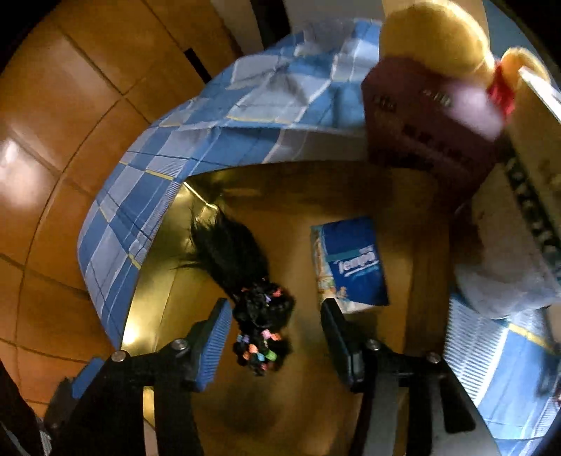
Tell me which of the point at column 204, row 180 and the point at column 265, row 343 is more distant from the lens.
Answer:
The point at column 204, row 180.
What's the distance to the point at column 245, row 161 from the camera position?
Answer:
28.6cm.
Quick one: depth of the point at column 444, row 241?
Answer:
11.6cm.
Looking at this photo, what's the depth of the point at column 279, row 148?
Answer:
26.9cm.
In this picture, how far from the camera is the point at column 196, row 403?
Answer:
17.2cm.
